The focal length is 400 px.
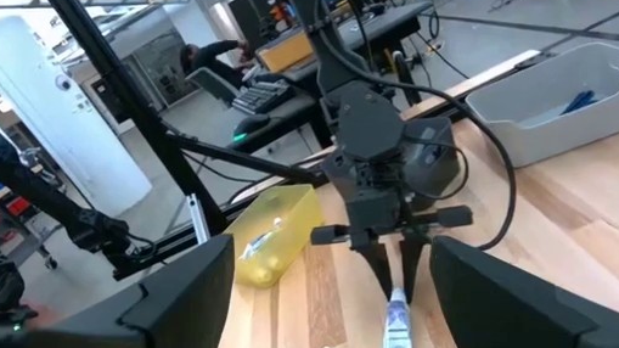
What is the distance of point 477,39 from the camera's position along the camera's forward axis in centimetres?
401.1

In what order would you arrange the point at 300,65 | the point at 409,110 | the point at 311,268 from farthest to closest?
1. the point at 300,65
2. the point at 409,110
3. the point at 311,268

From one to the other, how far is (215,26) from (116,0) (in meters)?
1.24

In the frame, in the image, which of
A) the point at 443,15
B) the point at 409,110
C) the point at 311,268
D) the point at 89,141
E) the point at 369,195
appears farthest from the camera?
the point at 443,15

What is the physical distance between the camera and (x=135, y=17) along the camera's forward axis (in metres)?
4.98

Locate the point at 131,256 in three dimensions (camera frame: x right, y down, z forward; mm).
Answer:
(-404, 187, 876)

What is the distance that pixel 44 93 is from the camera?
3.84 meters

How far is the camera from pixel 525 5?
4167mm

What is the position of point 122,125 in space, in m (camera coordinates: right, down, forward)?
(-2.485, -0.635, 5.155)

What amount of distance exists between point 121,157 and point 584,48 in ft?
14.70

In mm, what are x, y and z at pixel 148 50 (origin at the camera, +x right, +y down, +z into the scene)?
(-2082, -1596, 5070)

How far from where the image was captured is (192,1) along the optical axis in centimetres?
518.8

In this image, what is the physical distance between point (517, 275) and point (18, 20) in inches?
190.19

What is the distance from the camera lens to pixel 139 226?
374.2cm

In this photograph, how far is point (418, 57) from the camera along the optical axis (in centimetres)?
422.1

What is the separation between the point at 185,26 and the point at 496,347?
5.78 meters

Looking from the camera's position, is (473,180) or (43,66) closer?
(473,180)

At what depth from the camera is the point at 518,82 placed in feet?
2.07

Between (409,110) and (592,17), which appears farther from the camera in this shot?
(592,17)

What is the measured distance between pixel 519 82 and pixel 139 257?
82.9 centimetres

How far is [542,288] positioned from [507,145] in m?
0.53

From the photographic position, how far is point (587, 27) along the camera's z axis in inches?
118.86

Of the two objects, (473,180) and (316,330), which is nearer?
(316,330)
